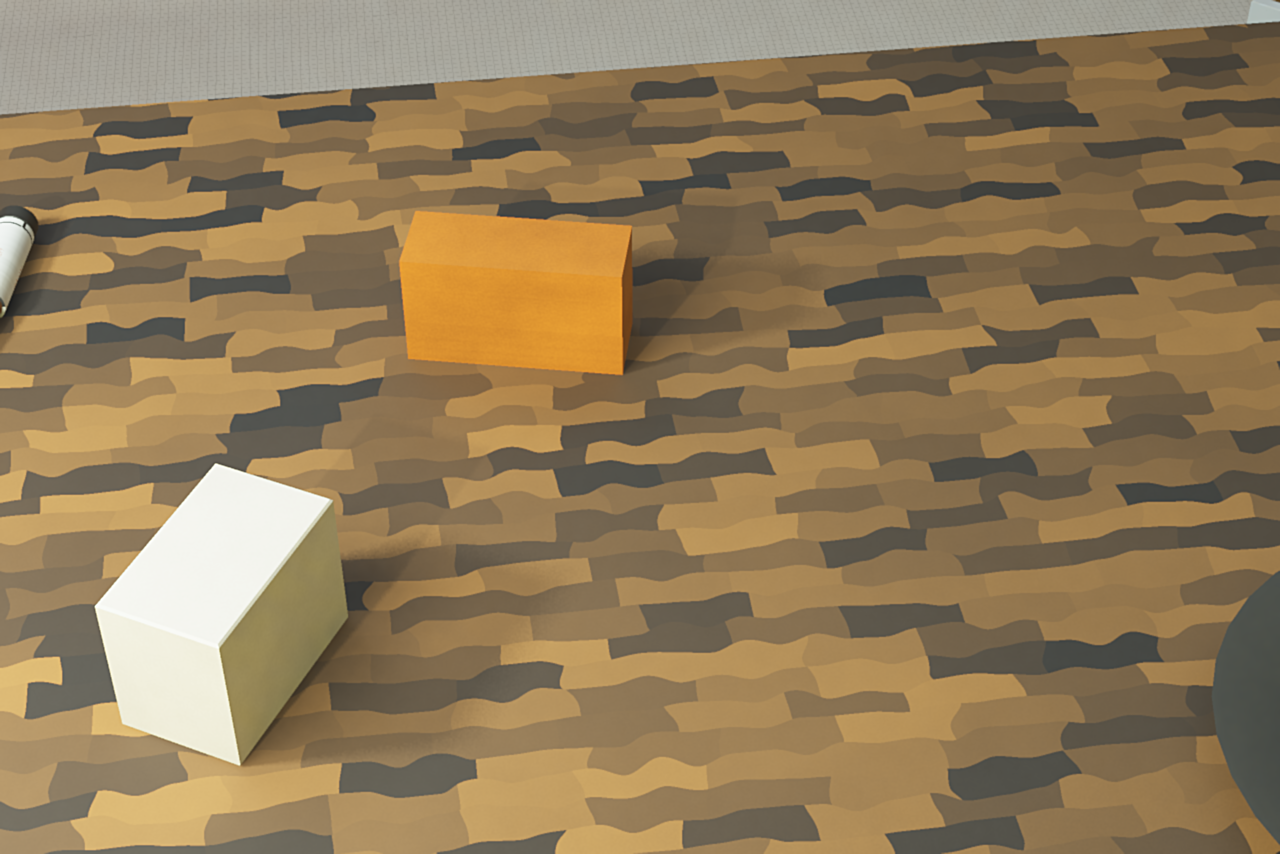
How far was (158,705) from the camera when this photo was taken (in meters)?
0.700

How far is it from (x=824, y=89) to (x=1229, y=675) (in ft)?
1.205

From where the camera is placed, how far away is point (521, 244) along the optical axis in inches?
32.52

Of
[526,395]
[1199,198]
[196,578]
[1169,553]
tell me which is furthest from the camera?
[1199,198]

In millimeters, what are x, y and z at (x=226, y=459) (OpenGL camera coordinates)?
(-147, -12, -808)

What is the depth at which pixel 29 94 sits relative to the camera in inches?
86.70

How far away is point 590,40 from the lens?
7.455 ft

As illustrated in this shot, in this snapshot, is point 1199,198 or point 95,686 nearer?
point 95,686

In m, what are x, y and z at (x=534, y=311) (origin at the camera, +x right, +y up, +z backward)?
(-0.038, 0.042, -0.827)

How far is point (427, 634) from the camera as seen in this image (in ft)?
2.443

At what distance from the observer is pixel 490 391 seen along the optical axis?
0.835m

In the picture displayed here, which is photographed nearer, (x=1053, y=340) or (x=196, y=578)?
(x=196, y=578)

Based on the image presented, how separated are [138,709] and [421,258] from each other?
20.2 centimetres

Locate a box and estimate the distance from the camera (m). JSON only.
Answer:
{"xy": [224, 613], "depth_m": 0.677}

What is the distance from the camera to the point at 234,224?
0.912 metres

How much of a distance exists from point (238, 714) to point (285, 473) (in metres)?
0.132

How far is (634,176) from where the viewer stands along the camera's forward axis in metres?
0.936

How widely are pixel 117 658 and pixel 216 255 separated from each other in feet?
0.809
